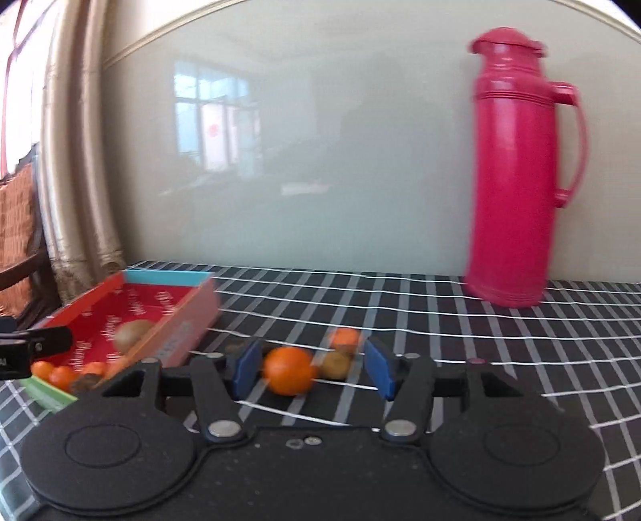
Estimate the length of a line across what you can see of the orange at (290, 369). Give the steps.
Real span: about 4.2 cm
Opposite edges: (290, 346), (290, 396)
Apparent span = 396 - 346 = 50 px
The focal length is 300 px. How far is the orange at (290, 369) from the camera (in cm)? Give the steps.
Depth = focal length * real span / apparent span = 300 * 4.2 / 50 = 25.2 cm
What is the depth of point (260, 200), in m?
0.527
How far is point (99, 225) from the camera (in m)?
0.577
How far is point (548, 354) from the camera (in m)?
0.241
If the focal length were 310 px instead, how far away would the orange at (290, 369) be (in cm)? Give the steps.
Depth = focal length * real span / apparent span = 310 * 4.2 / 50 = 26.0 cm
